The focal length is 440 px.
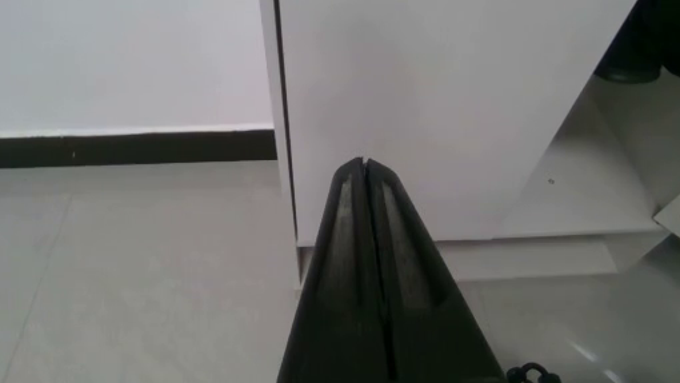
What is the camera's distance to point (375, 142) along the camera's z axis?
33.8cm

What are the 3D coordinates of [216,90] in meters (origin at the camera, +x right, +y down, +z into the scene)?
(-0.161, -0.131, 0.554)

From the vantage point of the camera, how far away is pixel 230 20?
0.485 meters

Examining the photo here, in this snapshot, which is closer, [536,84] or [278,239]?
[536,84]

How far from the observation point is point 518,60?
28.5 centimetres

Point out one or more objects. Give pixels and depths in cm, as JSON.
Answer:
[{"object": "closed door", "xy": [438, 67], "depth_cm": 28.6}]

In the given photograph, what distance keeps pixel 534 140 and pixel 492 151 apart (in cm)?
3.2

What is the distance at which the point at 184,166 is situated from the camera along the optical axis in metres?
0.635

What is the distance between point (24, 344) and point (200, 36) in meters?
0.411

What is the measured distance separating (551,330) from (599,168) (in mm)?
201

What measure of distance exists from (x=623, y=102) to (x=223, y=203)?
0.525 m

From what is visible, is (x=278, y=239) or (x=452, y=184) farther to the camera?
(x=278, y=239)

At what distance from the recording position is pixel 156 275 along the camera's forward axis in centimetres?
53.9

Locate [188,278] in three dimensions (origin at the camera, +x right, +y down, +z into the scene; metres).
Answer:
(-0.193, 0.110, 0.539)

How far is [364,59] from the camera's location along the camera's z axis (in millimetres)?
278

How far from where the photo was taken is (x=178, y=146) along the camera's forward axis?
60.8cm

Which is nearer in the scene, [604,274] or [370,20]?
[370,20]

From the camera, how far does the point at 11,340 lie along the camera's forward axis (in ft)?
1.587
